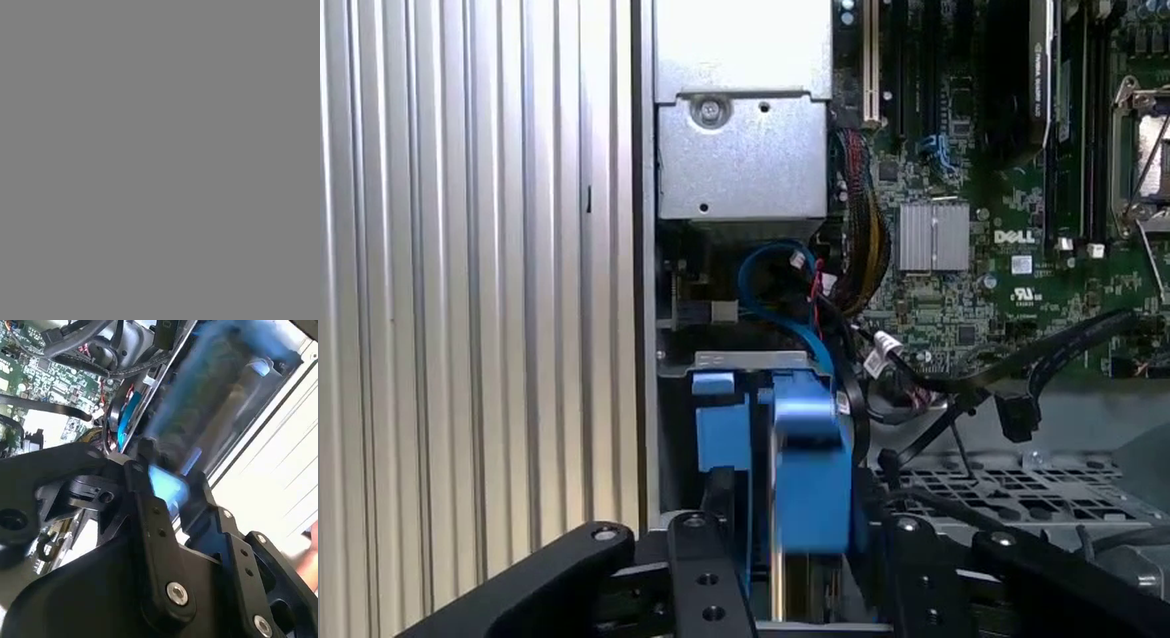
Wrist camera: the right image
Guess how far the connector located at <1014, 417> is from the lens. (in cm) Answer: 15.6 centimetres.
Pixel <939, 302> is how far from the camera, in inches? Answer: 13.3 inches.
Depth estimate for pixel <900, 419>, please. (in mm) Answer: 339 millimetres.
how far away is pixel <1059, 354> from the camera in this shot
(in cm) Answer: 19.1 centimetres.
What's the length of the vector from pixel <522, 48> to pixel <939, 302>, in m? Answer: 0.330 metres.
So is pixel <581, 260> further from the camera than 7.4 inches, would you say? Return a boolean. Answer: True
